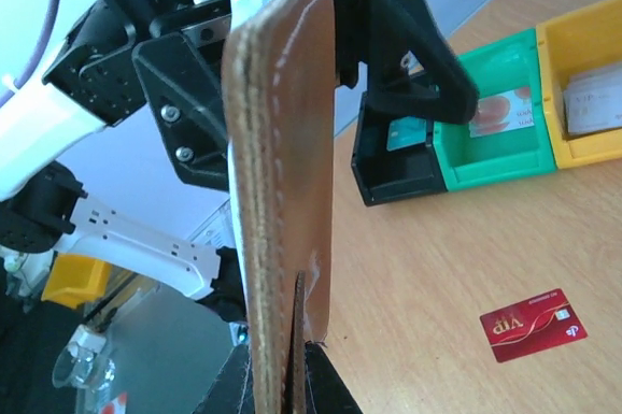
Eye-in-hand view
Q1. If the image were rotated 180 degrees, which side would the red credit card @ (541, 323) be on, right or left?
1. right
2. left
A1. 2. left

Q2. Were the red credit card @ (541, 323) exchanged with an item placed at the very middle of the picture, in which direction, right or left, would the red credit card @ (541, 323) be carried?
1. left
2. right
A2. 1. left

